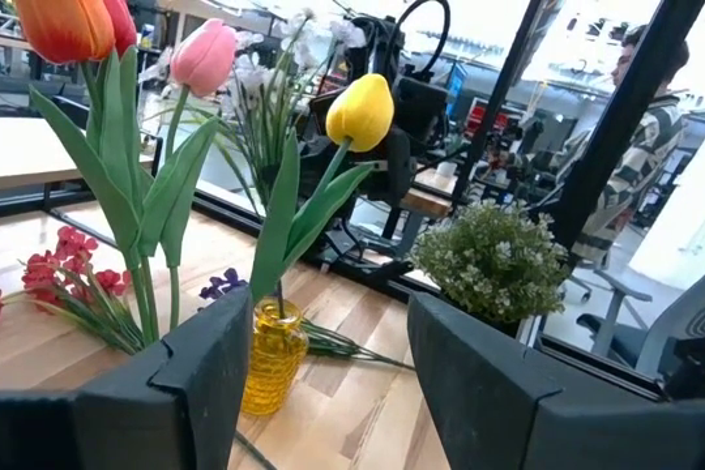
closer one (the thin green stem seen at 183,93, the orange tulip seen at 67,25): the orange tulip
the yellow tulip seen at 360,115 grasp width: 39 millimeters
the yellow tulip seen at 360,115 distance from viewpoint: 213 millimeters
